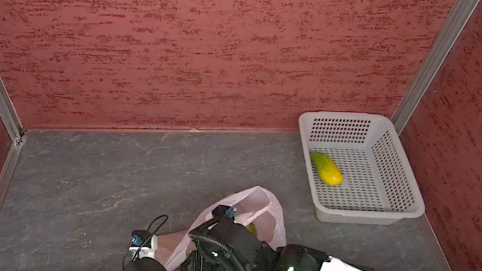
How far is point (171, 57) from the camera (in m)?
1.062
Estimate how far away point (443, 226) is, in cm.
104.3
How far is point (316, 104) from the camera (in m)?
1.191
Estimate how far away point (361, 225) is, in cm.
103.0
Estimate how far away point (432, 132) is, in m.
1.089
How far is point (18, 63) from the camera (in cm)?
108.3
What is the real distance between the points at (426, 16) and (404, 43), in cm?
8.0
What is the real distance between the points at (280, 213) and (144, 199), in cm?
41.8
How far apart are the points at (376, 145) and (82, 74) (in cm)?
87.9
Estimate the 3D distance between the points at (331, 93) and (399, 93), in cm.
20.8
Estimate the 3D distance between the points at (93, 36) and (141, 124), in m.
0.333
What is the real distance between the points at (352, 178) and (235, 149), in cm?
34.7
